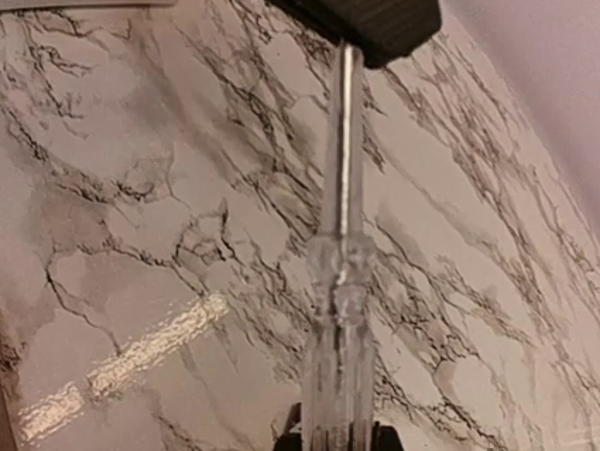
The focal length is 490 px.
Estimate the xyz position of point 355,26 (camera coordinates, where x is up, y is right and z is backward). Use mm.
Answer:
(36, 10, -83)

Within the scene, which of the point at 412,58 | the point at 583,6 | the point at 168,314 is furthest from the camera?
the point at 583,6

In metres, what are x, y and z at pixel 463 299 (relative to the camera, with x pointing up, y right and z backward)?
(-0.054, 0.119, -0.339)

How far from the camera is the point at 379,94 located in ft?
1.244

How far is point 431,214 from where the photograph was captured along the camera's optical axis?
1.164 ft

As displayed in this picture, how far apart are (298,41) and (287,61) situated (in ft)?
0.094

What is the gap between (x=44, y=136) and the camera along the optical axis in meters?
0.208

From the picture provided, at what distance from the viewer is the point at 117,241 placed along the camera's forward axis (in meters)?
0.213

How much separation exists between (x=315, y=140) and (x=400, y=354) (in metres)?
0.145

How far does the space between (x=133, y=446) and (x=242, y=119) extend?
0.620ft

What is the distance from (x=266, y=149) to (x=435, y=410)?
0.192m

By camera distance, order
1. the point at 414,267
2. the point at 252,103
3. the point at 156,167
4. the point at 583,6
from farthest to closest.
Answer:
the point at 583,6
the point at 414,267
the point at 252,103
the point at 156,167

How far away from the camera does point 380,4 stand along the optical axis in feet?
0.271

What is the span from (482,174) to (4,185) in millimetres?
381

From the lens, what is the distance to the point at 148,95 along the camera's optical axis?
9.91 inches

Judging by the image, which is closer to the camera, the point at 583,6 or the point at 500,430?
the point at 500,430

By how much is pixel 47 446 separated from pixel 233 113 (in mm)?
204

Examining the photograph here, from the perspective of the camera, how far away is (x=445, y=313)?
32.2 centimetres

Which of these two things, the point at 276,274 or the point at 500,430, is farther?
the point at 500,430

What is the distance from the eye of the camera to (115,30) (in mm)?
254

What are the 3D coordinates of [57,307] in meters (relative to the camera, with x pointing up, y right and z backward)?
(-0.035, -0.102, -0.186)

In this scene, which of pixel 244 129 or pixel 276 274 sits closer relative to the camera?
pixel 276 274

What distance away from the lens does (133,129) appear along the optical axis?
0.786 feet
